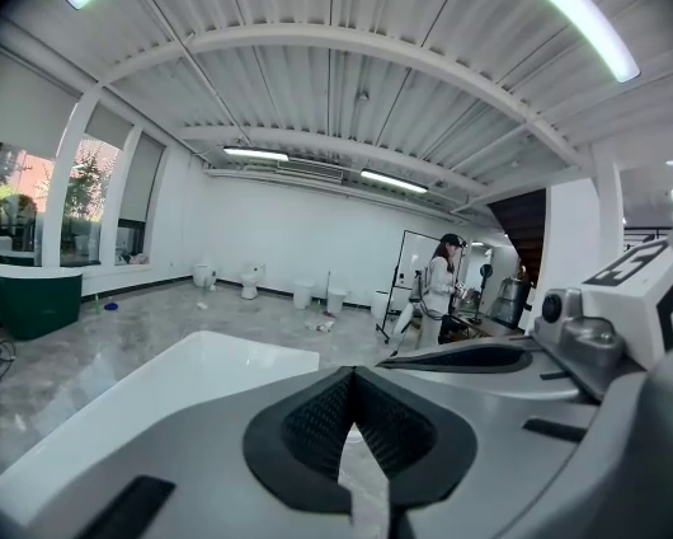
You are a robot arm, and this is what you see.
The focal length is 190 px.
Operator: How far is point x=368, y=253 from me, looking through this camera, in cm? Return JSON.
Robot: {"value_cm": 420.6}
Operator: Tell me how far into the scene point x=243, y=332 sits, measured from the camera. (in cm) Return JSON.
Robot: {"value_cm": 225.8}
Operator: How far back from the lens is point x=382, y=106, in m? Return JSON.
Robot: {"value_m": 1.741}
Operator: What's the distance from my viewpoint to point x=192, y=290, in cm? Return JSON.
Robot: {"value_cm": 332.8}
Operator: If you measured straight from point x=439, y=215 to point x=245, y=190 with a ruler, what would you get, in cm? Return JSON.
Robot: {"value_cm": 441.0}
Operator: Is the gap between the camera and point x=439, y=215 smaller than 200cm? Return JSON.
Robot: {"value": false}
